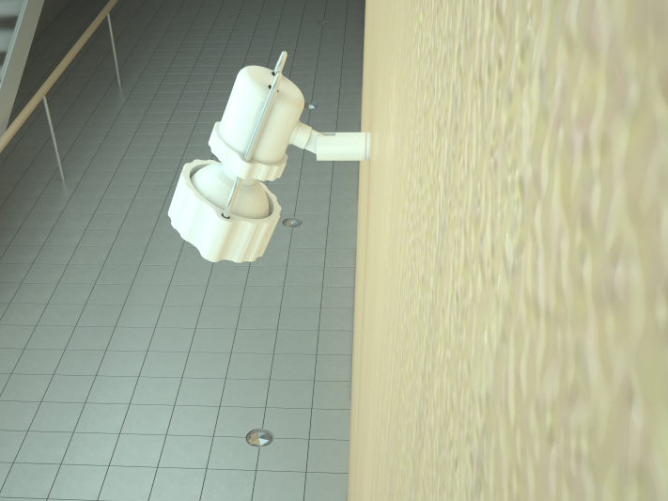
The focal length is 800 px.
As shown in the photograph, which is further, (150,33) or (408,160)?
(150,33)

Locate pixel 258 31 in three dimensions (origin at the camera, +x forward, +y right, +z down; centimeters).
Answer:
(1309, -111, -294)

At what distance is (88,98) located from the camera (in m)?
10.9

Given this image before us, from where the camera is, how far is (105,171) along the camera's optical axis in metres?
8.99

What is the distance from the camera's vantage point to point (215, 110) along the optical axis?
10447 millimetres

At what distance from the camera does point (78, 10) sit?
14.2 meters

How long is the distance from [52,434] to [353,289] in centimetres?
280

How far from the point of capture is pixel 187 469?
4959mm

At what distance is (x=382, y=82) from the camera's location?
0.50 m

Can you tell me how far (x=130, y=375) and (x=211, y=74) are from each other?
642cm

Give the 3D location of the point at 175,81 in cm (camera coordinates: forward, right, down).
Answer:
(1134, -204, -203)

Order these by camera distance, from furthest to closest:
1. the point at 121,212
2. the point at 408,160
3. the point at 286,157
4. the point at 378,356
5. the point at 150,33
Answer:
the point at 150,33
the point at 121,212
the point at 286,157
the point at 378,356
the point at 408,160

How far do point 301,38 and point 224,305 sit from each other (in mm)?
6897

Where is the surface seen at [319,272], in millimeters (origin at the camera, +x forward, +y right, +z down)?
(7161, -119, 181)

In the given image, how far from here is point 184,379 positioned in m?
5.82

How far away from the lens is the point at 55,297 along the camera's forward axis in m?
6.81

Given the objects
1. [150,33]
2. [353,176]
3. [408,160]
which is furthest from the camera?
[150,33]

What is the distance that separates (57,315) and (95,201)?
2044 millimetres

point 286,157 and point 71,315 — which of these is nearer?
point 286,157

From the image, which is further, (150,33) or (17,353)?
(150,33)

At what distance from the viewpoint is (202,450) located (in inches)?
202

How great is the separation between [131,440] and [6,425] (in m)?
0.92

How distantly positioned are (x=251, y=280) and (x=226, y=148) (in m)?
6.19
